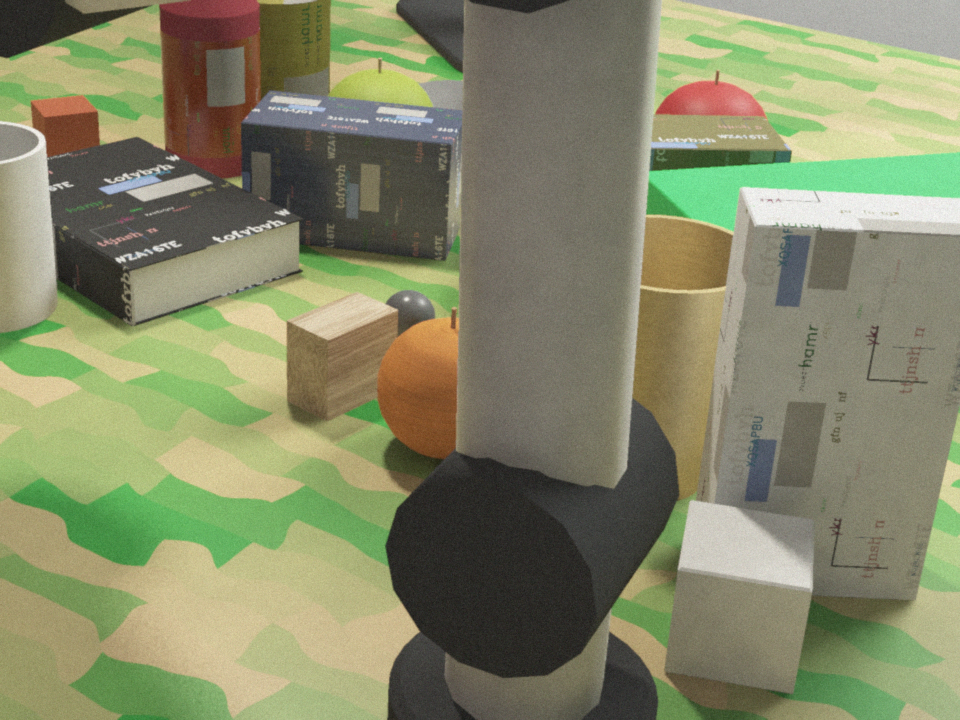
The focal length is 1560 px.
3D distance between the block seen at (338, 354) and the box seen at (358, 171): 0.206 metres
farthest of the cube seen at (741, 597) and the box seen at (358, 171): the box
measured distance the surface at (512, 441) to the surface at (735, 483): 0.189 metres
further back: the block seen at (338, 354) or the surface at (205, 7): the surface at (205, 7)
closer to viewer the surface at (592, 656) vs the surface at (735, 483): the surface at (592, 656)
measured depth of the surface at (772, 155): 0.944 metres
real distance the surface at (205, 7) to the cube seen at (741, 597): 0.589 metres
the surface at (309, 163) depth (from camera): 0.943 metres
